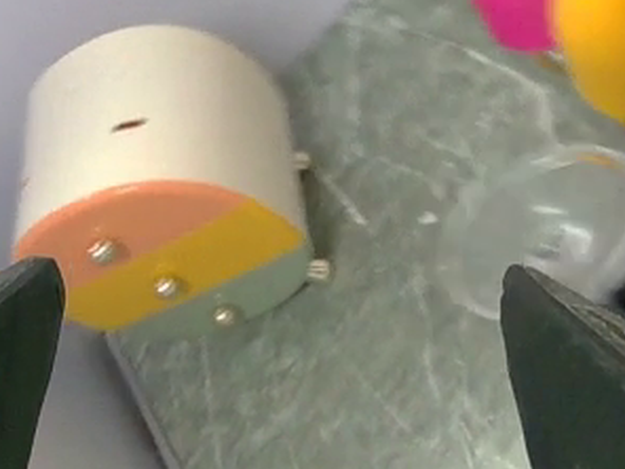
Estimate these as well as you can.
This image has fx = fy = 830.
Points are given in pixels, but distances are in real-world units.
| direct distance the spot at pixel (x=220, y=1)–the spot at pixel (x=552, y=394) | 73.6 cm |
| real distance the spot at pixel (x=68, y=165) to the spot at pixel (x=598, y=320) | 54.9 cm |
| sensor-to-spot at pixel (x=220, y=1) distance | 80.4 cm |
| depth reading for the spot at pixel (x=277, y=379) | 75.6 cm |
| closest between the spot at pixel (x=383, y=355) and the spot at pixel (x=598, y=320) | the spot at pixel (x=598, y=320) |
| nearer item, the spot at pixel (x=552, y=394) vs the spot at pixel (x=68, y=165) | the spot at pixel (x=552, y=394) |
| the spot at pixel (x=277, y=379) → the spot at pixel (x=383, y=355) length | 10.7 cm |
